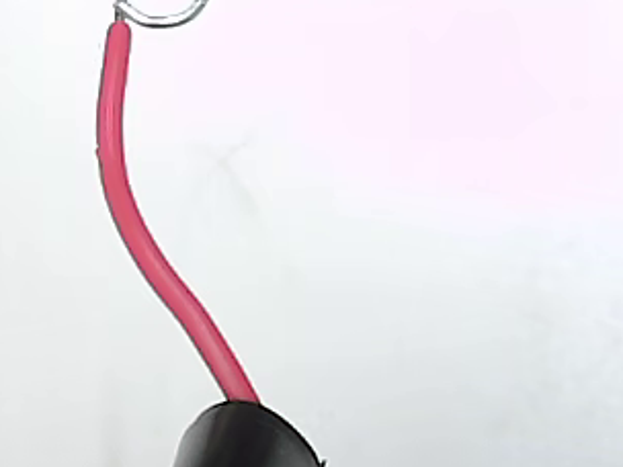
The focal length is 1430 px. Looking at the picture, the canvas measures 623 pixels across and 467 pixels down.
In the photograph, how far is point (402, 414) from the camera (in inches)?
12.09

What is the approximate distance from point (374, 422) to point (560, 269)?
56 mm

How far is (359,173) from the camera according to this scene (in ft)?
1.080

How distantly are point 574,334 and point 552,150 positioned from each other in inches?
1.82

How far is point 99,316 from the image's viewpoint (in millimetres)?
316

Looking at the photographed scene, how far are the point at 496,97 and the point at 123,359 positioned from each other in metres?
0.108

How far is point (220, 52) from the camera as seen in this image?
341 mm

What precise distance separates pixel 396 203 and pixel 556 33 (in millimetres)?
61

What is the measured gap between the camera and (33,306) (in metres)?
0.317

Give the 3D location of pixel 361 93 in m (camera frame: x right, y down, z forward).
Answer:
(0.012, -0.033, 0.337)

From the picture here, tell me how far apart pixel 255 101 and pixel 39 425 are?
0.093m

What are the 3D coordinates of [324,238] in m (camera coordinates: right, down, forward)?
(0.003, 0.001, 0.323)

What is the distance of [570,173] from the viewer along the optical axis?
33.0 cm

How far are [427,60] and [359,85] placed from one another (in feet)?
0.058

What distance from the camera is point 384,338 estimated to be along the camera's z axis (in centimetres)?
31.4

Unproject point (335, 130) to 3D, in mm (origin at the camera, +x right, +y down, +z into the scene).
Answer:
(6, -24, 333)

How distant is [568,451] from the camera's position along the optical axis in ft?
0.997

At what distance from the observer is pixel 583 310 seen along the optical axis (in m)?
0.316
